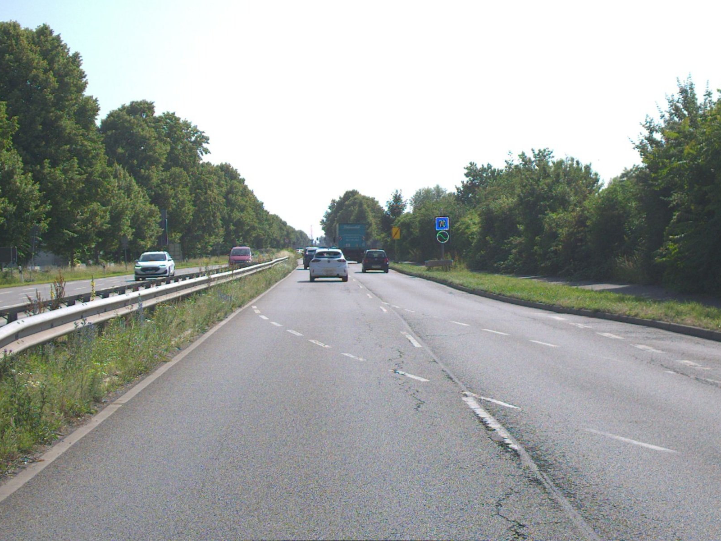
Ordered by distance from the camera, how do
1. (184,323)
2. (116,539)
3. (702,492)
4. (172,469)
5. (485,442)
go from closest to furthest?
(116,539)
(702,492)
(172,469)
(485,442)
(184,323)

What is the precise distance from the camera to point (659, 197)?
50.2m

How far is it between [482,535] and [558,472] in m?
2.50

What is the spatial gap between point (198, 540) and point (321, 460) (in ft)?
10.1

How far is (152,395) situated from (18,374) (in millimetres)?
3086

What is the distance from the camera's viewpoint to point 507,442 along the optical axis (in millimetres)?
12165

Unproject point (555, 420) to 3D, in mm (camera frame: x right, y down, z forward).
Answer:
(1757, 1340, 13910)

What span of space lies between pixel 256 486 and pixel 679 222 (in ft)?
133

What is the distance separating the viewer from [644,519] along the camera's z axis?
347 inches

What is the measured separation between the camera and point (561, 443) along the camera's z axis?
12231 mm

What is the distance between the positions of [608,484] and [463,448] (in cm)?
187

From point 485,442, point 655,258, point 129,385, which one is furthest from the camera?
point 655,258

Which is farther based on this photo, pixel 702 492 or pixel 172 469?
pixel 172 469

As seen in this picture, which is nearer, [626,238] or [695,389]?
[695,389]

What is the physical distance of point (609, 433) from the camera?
517 inches

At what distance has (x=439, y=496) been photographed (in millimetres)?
9579

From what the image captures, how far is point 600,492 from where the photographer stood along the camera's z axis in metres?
9.77

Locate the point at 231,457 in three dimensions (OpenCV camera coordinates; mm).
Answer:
(-928, 1334, 11099)

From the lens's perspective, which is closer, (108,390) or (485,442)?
(485,442)

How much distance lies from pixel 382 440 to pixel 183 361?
7827 mm

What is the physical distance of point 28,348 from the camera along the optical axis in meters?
14.2

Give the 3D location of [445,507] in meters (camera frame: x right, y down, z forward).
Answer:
(0.50, 1.40, 9.19)

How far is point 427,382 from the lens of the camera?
1747cm
